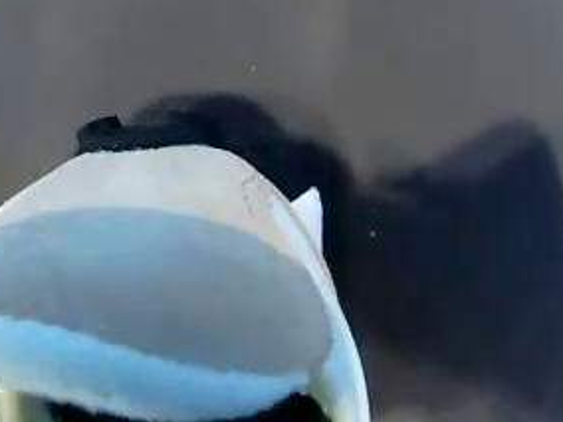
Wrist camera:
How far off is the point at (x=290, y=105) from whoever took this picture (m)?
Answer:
About 0.150 meters
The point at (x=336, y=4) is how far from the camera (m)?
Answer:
About 0.150 meters
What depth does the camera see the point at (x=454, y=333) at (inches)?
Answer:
About 6.3 inches
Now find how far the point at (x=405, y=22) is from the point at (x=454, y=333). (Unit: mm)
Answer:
About 127 millimeters
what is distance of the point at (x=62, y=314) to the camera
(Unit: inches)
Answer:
About 1.4 inches
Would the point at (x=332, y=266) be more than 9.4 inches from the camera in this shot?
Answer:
No
